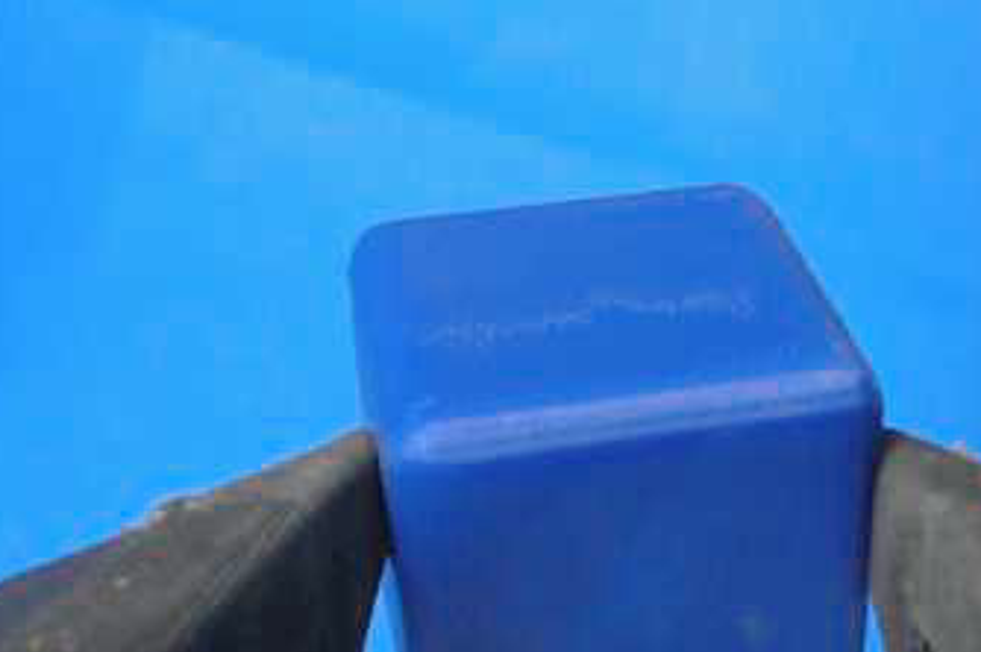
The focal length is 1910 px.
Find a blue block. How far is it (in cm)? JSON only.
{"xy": [612, 474], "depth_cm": 13.8}
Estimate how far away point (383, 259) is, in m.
0.158
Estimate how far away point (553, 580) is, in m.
0.141
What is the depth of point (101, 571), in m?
0.113
